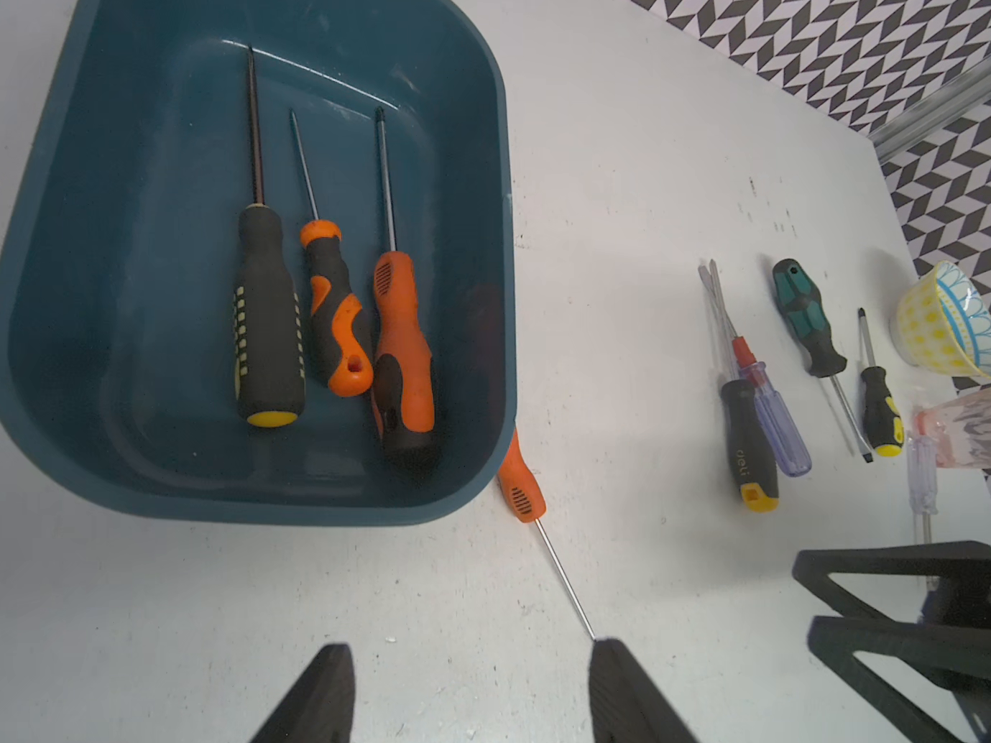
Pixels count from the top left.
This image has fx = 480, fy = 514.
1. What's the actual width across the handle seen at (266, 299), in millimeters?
27 mm or so.
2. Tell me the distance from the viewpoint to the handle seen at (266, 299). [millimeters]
Around 205 mm.
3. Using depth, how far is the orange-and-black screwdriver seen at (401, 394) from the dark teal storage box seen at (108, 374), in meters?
Roughly 0.118 m in a straight line.
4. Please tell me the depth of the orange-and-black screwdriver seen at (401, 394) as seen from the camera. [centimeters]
About 21.6 cm from the camera.
